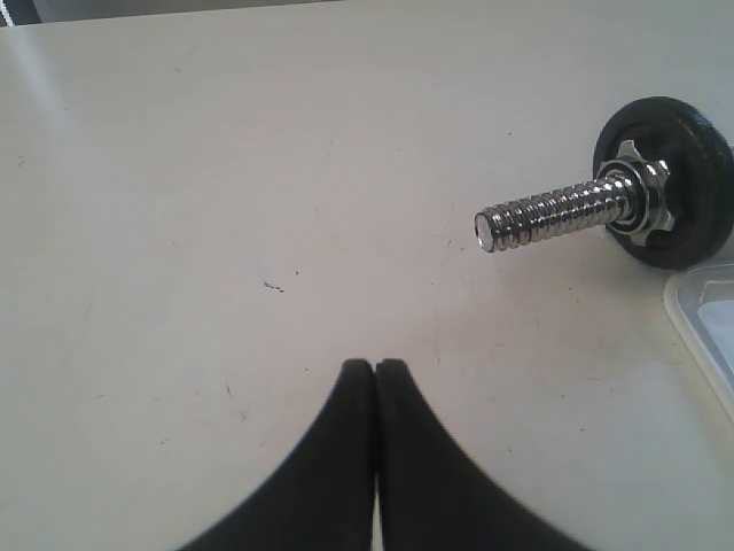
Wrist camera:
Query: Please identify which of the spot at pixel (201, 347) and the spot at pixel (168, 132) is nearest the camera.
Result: the spot at pixel (201, 347)
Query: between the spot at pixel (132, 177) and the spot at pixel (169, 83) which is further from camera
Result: the spot at pixel (169, 83)
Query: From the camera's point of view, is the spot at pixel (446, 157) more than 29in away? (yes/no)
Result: no
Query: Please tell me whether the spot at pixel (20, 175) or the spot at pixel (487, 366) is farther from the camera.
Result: the spot at pixel (20, 175)
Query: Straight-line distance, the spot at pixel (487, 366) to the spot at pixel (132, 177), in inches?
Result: 11.1in
